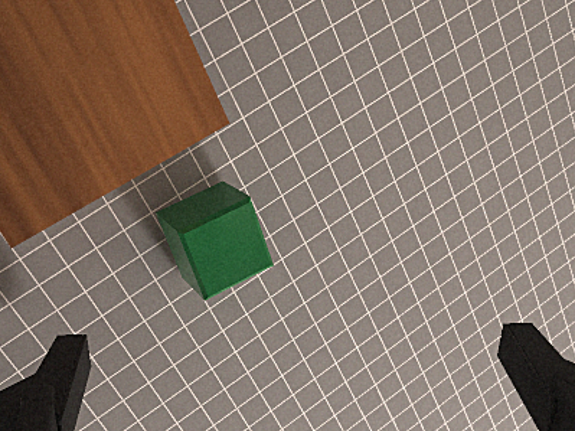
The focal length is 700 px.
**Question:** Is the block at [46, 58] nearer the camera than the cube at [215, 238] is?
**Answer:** yes

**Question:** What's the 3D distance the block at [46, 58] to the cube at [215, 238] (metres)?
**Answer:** Just about 0.067 metres.

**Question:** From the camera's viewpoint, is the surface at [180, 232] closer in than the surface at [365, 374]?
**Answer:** yes

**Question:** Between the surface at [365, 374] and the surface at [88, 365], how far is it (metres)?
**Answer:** roughly 0.098 metres

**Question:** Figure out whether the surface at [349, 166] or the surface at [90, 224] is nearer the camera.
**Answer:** The surface at [90, 224] is nearer the lens.

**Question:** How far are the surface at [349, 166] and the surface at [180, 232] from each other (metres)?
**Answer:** Around 0.063 metres, point to point.

